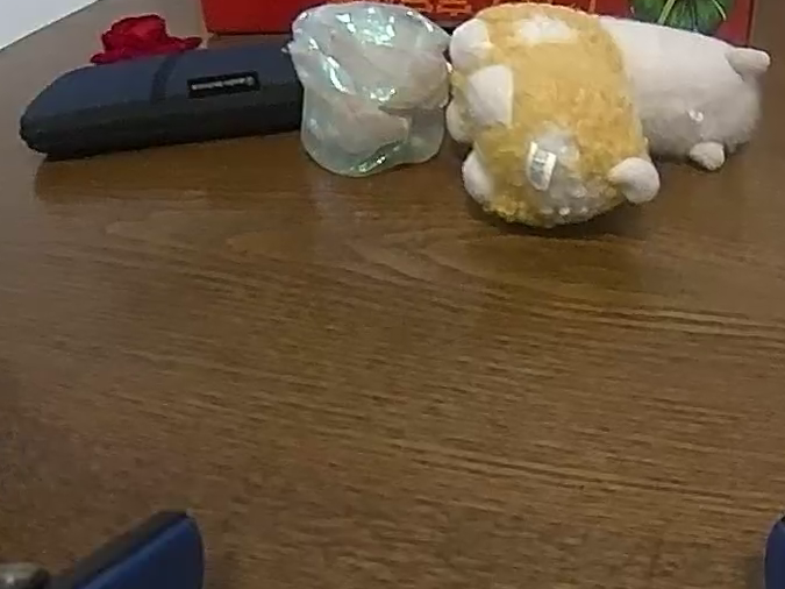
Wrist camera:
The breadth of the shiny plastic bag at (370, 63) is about 5.2 cm.
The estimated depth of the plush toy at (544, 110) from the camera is 24.7 cm.
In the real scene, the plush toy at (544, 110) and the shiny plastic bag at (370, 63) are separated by 8.0 cm, point to point.
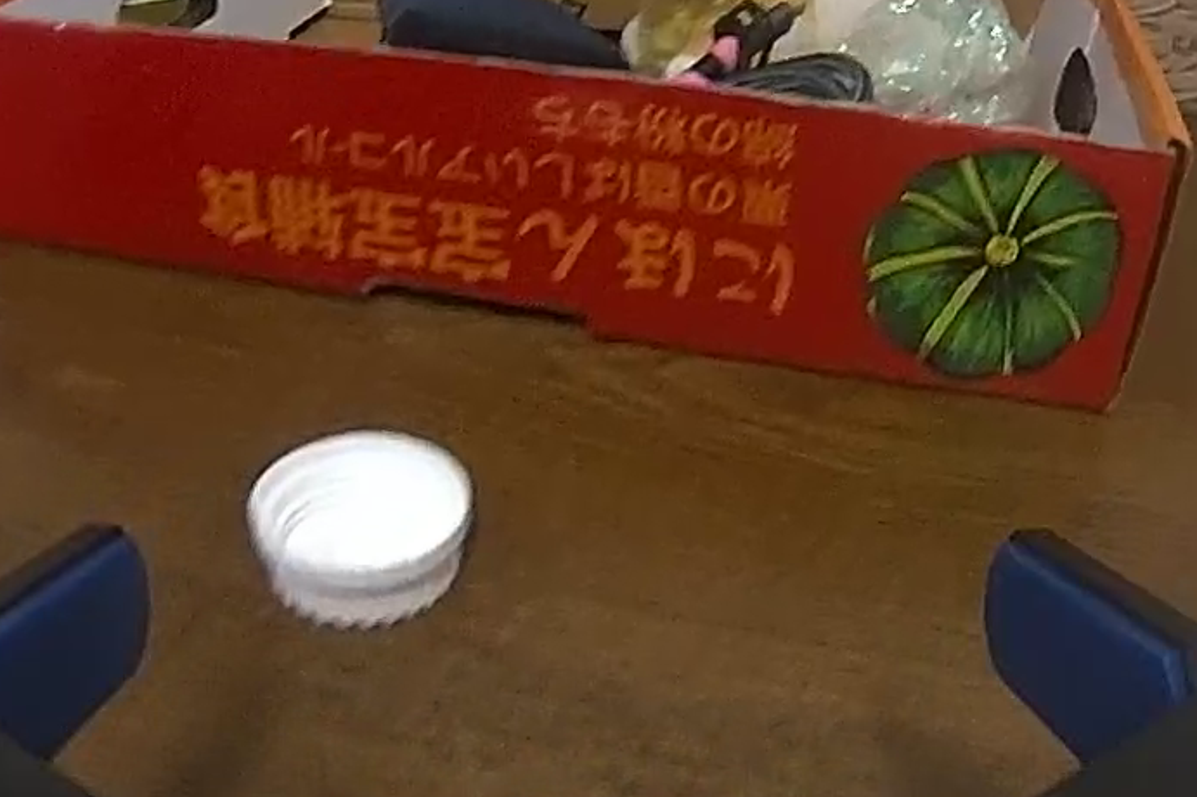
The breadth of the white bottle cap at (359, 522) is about 4.0 cm.
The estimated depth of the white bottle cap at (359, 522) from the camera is 23.1 cm.
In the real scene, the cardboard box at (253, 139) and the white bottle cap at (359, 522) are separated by 12.1 cm, point to point.
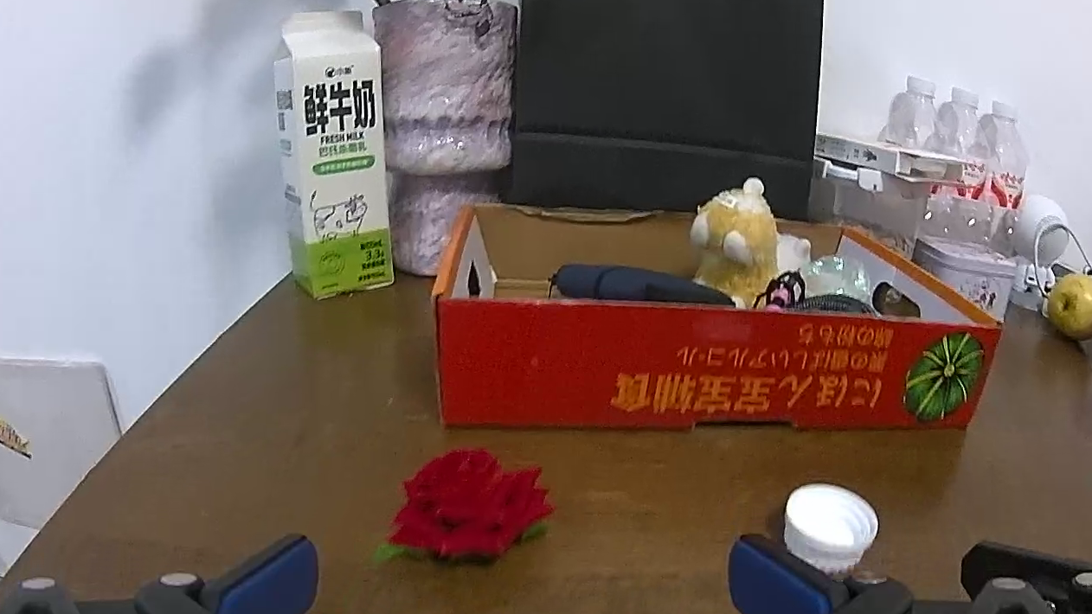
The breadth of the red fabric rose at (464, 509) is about 5.5 cm.
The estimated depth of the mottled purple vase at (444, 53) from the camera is 45.7 cm.
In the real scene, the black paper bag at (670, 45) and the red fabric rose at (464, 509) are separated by 42.0 cm, point to point.
